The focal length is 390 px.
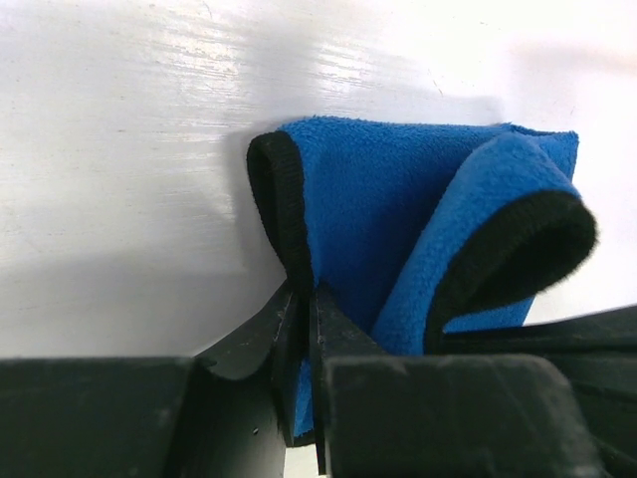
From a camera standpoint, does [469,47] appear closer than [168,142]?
No

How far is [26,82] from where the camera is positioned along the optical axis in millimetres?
86

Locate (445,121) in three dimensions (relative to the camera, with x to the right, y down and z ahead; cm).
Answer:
(5.2, -5.1, 16.1)

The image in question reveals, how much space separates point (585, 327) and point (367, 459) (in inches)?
3.58

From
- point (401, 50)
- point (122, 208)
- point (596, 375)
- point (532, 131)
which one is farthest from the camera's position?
point (532, 131)

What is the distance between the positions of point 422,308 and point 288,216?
0.151ft

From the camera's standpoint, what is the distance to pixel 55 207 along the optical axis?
9.7 centimetres

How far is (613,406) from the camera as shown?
0.081m

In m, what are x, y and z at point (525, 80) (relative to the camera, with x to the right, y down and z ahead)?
(0.095, -0.077, 0.180)

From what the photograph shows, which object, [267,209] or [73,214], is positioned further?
[267,209]

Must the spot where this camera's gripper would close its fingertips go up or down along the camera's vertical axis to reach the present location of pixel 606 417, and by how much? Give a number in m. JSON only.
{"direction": "down", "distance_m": 0.021}

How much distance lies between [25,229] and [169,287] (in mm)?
40

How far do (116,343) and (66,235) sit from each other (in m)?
0.036

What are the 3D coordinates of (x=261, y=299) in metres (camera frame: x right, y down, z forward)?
(-0.022, 0.020, 0.140)

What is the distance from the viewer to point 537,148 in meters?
0.101

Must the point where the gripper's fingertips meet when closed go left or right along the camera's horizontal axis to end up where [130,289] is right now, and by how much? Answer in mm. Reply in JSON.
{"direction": "left", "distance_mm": 50}

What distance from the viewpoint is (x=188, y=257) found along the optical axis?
0.120 m

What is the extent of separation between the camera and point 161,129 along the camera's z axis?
104 mm

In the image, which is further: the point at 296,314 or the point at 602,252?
the point at 602,252

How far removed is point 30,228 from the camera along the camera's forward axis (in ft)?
0.312

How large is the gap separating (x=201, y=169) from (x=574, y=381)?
109 millimetres

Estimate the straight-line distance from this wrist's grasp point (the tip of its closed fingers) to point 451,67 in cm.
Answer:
10.4

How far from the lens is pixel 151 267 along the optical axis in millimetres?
115

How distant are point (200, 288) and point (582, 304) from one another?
318mm

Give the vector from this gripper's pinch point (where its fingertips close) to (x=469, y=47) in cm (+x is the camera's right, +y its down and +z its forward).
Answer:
(6.5, -9.5, 0.5)

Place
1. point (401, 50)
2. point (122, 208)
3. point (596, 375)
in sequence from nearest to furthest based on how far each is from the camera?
1. point (596, 375)
2. point (122, 208)
3. point (401, 50)

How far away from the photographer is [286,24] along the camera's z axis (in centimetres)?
11.3
